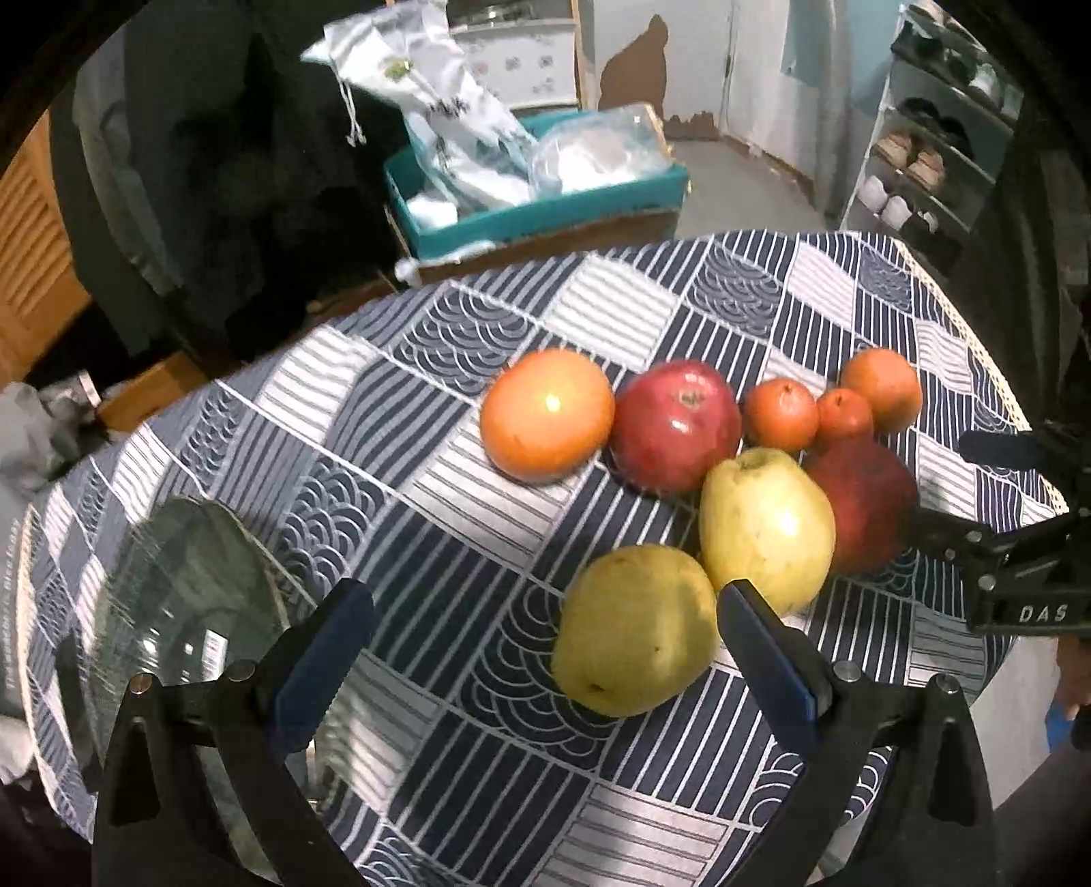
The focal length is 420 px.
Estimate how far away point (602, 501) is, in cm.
21.6
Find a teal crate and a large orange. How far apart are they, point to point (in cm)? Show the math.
Teal crate: at (665, 192), depth ≈ 42.4 cm
Large orange: at (547, 414), depth ≈ 17.6 cm
Gap across the image ≈ 34.4 cm
Depth gap = 42.4 − 17.6 = 24.8 cm
Straight-line distance = √(gap across the image² + depth gap²) = √(34.4² + 24.8²) = 42.4 cm
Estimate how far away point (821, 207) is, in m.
1.01
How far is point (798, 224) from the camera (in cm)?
98.5
